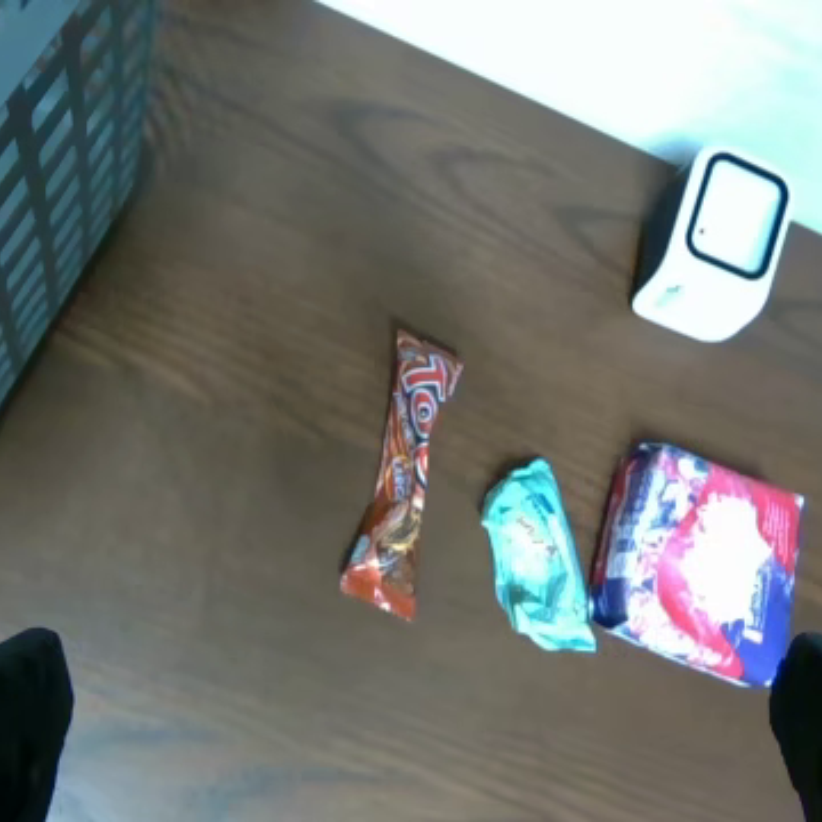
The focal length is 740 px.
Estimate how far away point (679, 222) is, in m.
0.532
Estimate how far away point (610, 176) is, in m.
0.617
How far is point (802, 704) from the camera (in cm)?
9.0
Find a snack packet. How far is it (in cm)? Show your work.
Position in the image: (535, 558)
Endpoints: (513, 474), (554, 650)
Span in pixels = sqrt((554 - 513)**2 + (650 - 474)**2) = 181 px
Physical span ~ 11.2 cm
Distance from the camera = focal length * physical span / span in pixels = 740 * 11.2 / 181 = 45.8 cm
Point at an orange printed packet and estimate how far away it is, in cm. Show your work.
Position in the image: (377, 581)
Endpoints: (376, 604), (425, 344)
Span in pixels = sqrt((425 - 376)**2 + (604 - 344)**2) = 265 px
Physical span ~ 16.9 cm
Distance from the camera = focal length * physical span / span in pixels = 740 * 16.9 / 265 = 47.2 cm
